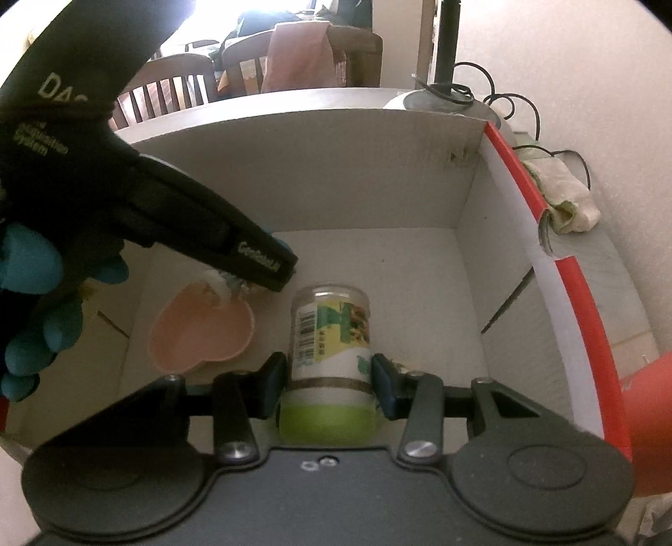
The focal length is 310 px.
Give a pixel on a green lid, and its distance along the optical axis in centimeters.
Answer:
[327,423], 10.5 centimeters

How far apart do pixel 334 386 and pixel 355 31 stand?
0.871 m

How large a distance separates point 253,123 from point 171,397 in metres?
0.166

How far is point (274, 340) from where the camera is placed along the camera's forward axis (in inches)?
7.91

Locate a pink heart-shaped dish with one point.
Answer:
(201, 332)

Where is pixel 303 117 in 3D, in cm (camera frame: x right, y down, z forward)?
(-1.6, -10.3, 17.3)

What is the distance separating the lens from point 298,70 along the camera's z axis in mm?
707

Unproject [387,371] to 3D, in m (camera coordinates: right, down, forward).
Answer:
(0.021, 0.030, 0.107)

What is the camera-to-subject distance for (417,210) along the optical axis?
23.2 centimetres

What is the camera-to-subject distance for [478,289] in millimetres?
201

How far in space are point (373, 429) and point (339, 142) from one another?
166mm

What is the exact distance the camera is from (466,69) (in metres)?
0.561

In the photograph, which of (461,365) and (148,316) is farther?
(148,316)

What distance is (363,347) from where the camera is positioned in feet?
0.416

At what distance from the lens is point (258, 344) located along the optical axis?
0.652 ft

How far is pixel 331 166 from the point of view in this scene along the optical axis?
0.665 feet

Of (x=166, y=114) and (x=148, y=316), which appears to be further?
(x=166, y=114)

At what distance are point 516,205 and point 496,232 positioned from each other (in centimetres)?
3.0

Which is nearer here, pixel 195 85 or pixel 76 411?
pixel 76 411

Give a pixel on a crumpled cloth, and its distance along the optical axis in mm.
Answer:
(567, 201), 233 mm
